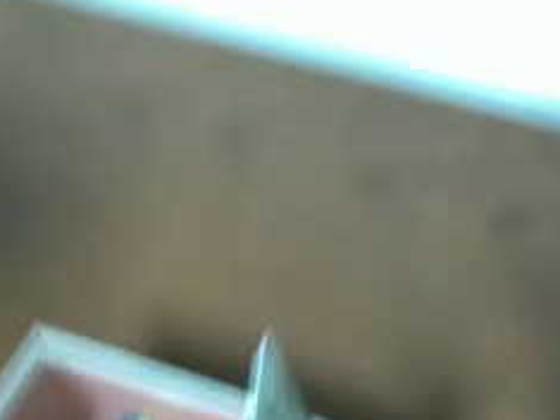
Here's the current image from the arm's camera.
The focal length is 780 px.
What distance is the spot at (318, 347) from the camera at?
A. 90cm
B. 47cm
B

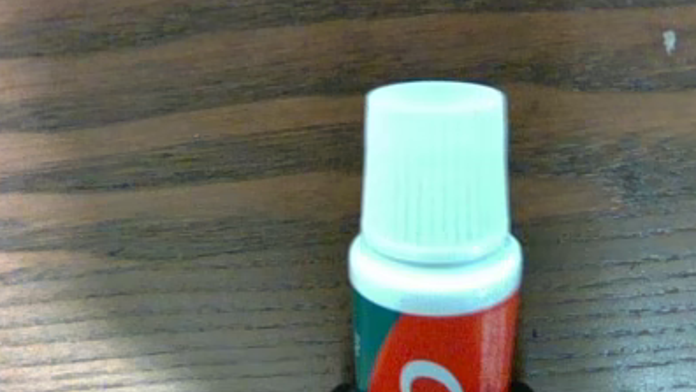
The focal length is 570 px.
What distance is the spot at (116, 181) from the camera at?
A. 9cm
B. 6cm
A

